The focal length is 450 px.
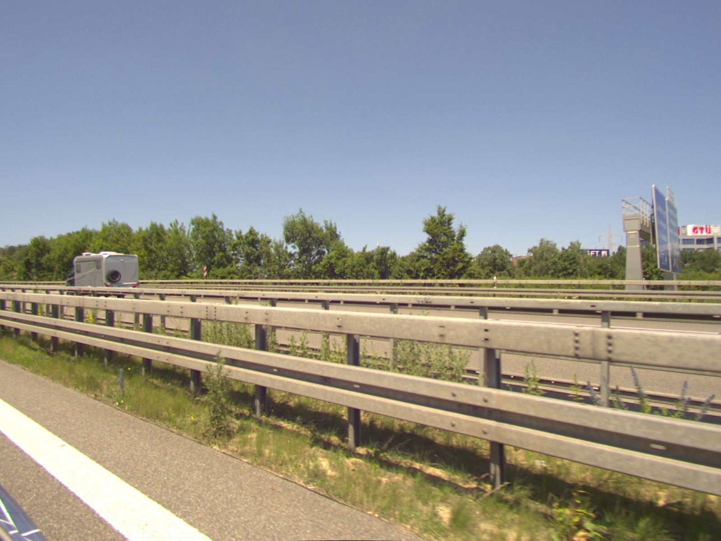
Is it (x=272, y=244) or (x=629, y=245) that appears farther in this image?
(x=272, y=244)

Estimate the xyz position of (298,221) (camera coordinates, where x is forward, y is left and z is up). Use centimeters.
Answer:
(3436, 472, 364)

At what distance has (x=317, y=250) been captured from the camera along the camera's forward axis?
122 ft

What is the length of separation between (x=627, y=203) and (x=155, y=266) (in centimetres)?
2769

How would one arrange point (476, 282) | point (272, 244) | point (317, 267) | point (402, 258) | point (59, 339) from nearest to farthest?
1. point (59, 339)
2. point (476, 282)
3. point (402, 258)
4. point (317, 267)
5. point (272, 244)

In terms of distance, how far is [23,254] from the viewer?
6522cm

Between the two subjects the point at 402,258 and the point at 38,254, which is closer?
the point at 402,258

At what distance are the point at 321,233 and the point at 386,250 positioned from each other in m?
7.36

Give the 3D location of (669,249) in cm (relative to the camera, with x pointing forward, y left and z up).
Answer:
(2921, -1979, 134)

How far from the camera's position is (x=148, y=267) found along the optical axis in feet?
86.8

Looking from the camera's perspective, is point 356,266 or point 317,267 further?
point 317,267

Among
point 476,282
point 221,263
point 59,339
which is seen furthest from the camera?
point 221,263

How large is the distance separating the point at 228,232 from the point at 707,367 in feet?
147

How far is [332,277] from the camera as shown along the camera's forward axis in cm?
3560

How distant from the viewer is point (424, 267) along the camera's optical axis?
27.9 meters

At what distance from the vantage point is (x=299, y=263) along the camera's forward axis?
3793 cm

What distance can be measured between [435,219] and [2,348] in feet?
75.7

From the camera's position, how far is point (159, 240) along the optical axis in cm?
4748

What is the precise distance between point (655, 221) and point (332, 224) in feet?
70.3

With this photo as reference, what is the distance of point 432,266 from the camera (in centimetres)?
2770

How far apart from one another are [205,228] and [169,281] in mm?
5949

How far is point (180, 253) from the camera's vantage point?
45577 mm

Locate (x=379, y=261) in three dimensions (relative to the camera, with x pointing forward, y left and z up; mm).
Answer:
(30722, -1297, 622)
